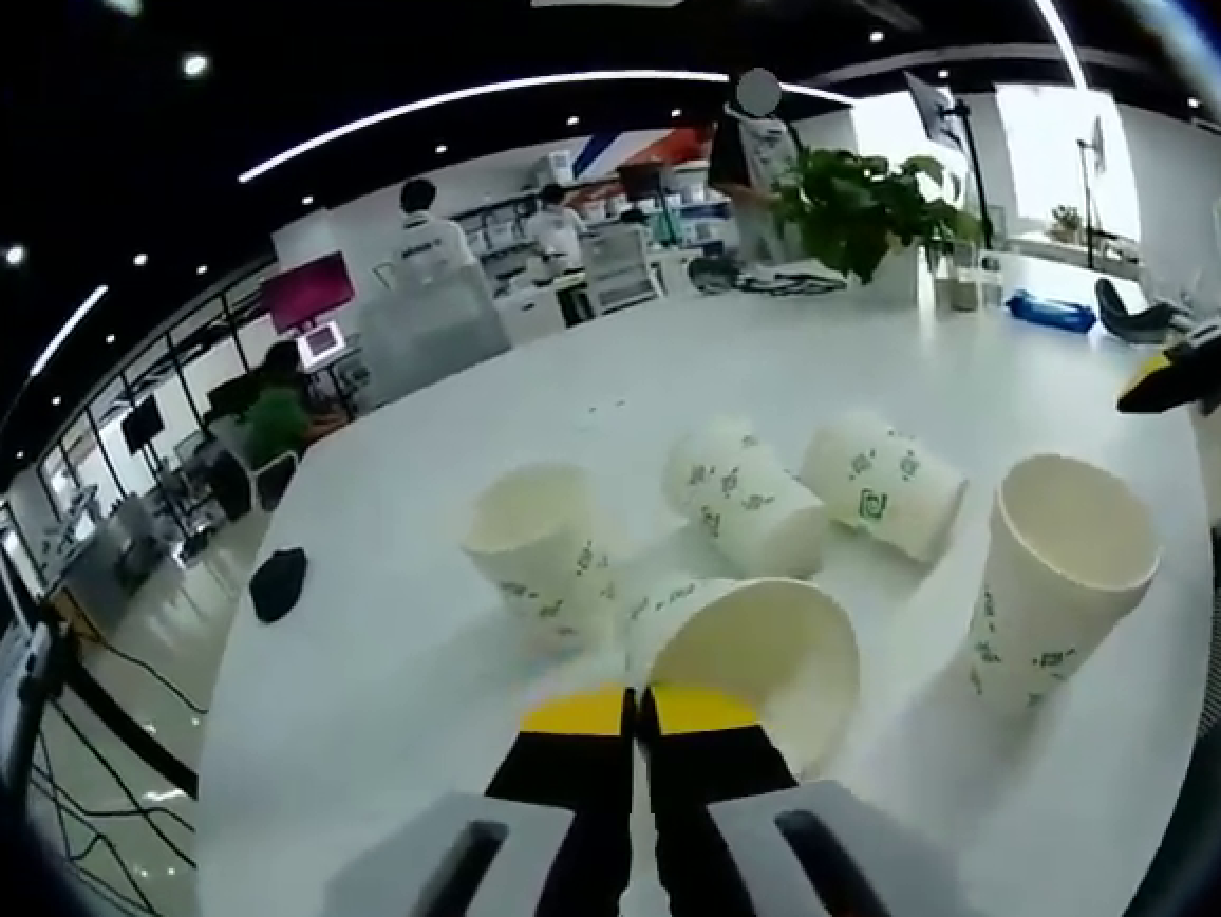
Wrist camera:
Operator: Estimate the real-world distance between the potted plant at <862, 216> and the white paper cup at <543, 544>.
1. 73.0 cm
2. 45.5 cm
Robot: 1. 73.0 cm
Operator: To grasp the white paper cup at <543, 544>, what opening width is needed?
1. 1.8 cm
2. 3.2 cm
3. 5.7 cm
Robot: 3. 5.7 cm
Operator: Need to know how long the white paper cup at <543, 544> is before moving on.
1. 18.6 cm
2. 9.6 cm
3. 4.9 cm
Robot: 2. 9.6 cm
